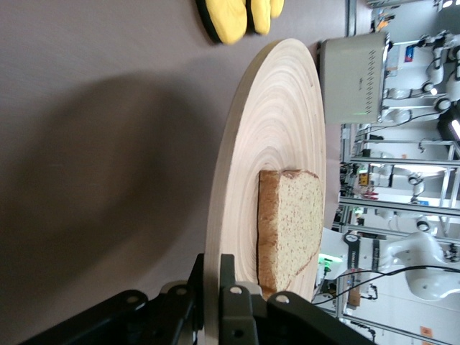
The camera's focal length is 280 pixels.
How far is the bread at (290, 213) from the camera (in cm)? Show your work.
Real span ≈ 11.1 cm
Edges: (290, 170), (290, 286)
Apparent span = 286 - 170 = 116 px
Depth = focal length × real span / apparent span = 280 × 11.1 / 116 = 26.8 cm
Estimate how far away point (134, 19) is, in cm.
20.4
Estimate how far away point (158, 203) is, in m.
0.242
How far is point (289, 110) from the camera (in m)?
0.262
